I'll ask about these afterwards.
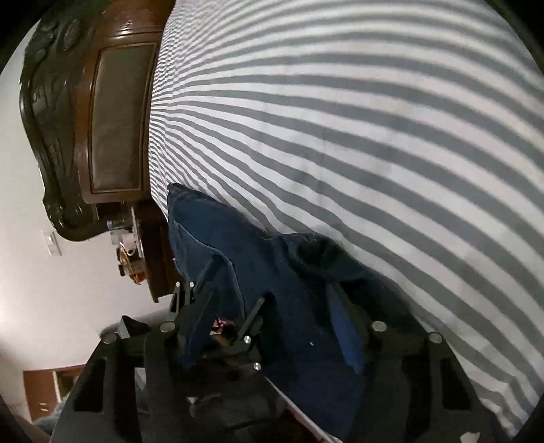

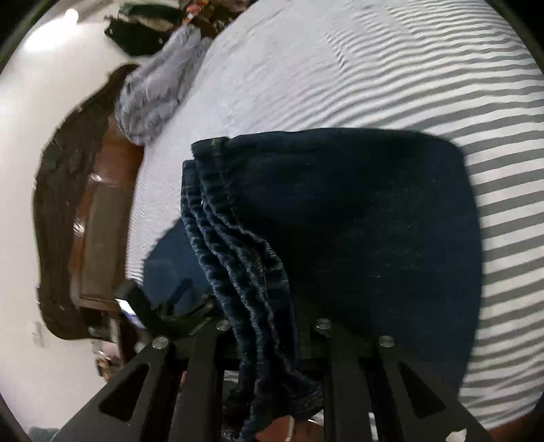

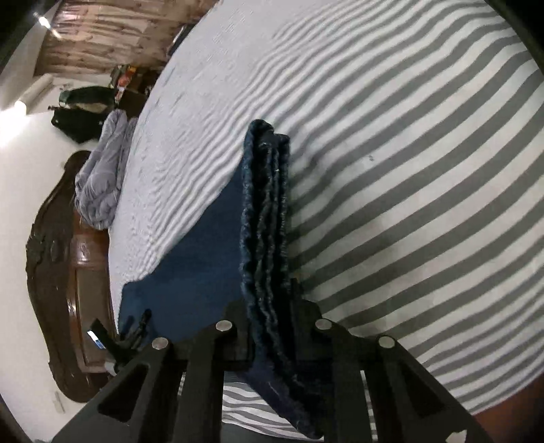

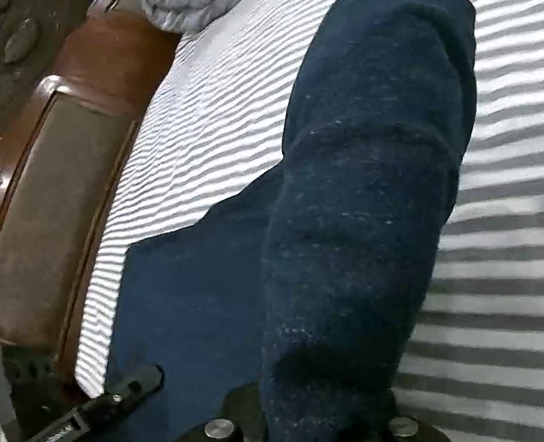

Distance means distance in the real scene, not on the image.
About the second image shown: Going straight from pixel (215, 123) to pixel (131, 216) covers 936 mm.
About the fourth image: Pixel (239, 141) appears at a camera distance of 443 mm.
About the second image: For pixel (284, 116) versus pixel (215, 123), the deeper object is pixel (215, 123).
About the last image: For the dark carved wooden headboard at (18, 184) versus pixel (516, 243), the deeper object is the dark carved wooden headboard at (18, 184).
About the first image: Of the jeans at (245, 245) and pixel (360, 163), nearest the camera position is pixel (360, 163).
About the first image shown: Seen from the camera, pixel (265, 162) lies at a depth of 169 mm.
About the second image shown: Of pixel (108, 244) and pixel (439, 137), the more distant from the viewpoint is pixel (108, 244).
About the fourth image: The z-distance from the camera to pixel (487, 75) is 200 mm.
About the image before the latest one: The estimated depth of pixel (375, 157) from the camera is 116 mm.
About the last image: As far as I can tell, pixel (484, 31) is 213 mm from the camera.
